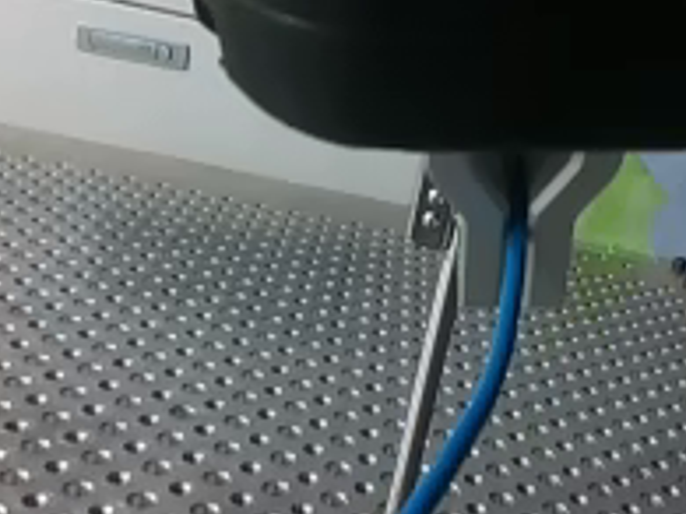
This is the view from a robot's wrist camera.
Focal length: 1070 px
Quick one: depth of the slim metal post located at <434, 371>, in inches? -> roughly 12.7 inches
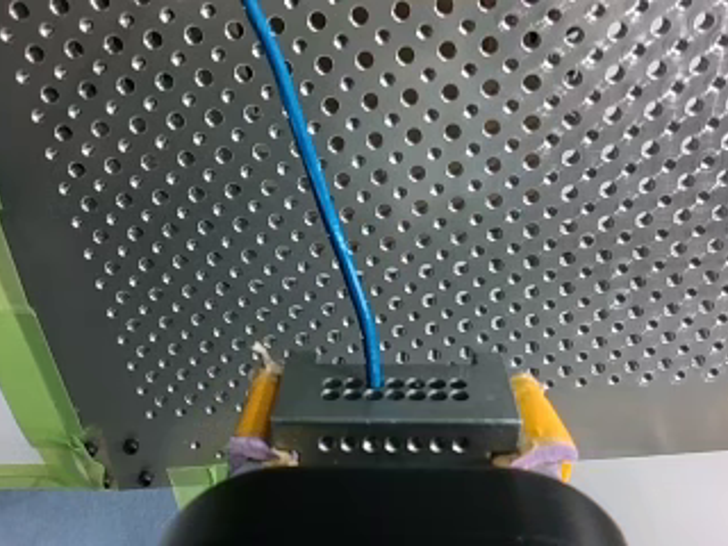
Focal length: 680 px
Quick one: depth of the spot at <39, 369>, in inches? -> roughly 17.4 inches
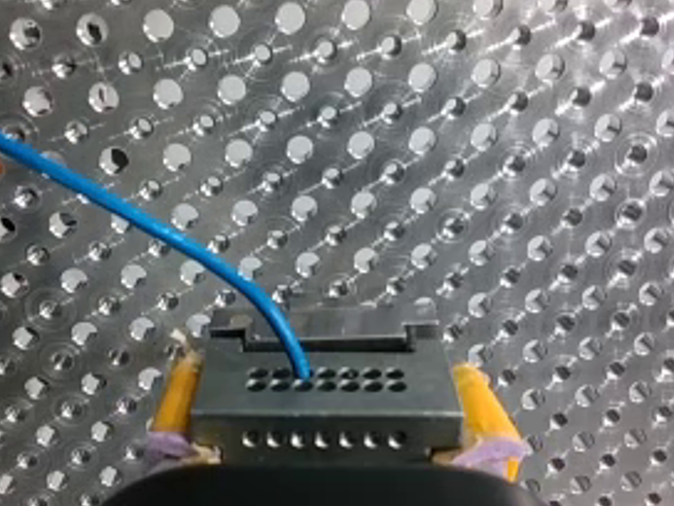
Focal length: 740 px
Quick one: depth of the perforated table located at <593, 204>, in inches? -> roughly 10.1 inches
